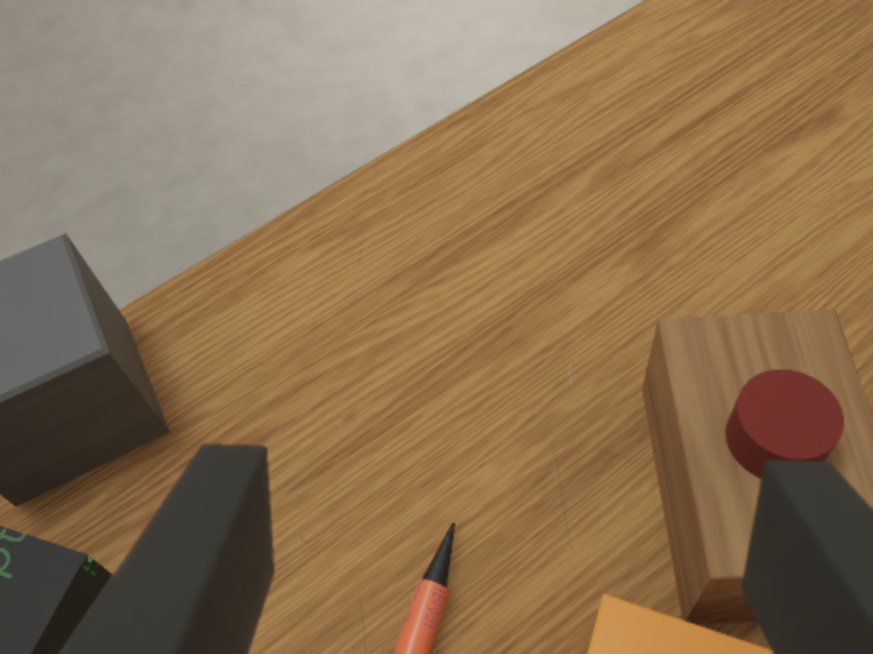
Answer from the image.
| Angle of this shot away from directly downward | 34 degrees |
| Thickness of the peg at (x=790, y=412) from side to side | 3 cm |
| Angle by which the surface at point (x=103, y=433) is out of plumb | 0 degrees |
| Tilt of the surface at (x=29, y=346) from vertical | 90 degrees |
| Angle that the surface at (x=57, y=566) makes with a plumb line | 90 degrees |
